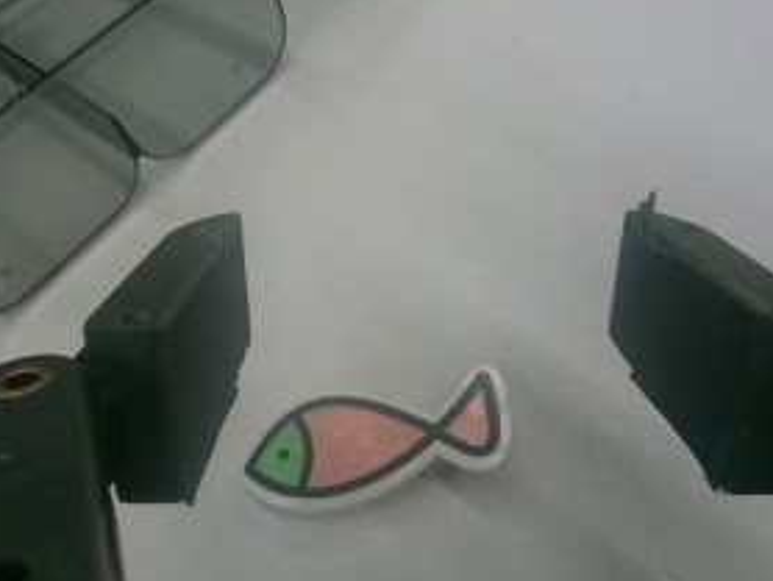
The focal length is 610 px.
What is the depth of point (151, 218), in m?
0.164
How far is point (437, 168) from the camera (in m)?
0.161
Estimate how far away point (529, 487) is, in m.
0.117
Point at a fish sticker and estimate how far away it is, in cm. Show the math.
Location: (346, 446)
Endpoints: (246, 470), (507, 418)
Size in pixels = √((507 - 246)² + (470 - 418)²) = 266 px
Real size ≈ 5.5 cm
Distance from the camera = focal length · real size / size in pixels = 610 · 5.5 / 266 = 12.6 cm
